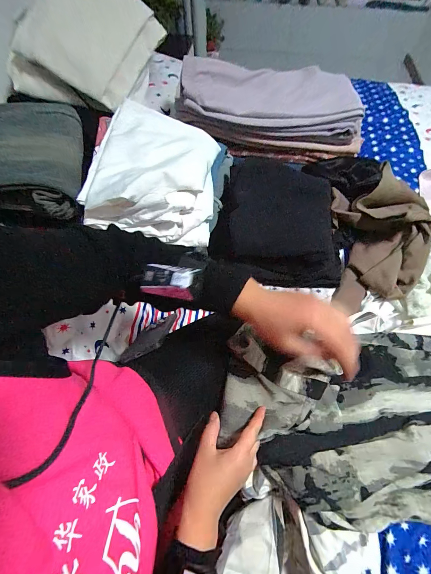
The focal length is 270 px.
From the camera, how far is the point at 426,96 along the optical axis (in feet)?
3.33

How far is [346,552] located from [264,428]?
200mm

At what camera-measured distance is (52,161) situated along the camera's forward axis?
51.8 centimetres

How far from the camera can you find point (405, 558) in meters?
0.40

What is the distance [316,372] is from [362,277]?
305mm

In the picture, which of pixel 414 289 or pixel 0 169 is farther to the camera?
pixel 414 289

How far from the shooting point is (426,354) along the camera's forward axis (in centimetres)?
47.9

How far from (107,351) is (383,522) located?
51.8 centimetres

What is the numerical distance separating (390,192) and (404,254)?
0.15m

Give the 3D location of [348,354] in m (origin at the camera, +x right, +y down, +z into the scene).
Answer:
(0.135, 0.069, 0.278)

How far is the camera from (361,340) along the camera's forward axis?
0.47 meters

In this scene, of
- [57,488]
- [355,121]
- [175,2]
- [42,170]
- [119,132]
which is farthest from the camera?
[175,2]

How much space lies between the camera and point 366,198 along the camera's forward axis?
61.6 centimetres

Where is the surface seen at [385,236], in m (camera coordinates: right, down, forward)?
(0.383, -0.113, 0.619)

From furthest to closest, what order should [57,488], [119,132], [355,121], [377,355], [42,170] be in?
1. [355,121]
2. [119,132]
3. [42,170]
4. [377,355]
5. [57,488]

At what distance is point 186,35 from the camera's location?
4.801ft

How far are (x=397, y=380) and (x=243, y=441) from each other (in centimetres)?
28.1

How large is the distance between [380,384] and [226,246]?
366 millimetres

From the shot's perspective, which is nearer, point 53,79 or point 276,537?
point 276,537

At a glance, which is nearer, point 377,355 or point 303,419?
point 303,419

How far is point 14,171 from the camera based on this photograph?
1.615ft

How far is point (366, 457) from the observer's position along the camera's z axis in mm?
385

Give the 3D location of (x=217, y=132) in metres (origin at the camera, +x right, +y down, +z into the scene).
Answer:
(0.006, -0.409, 0.725)
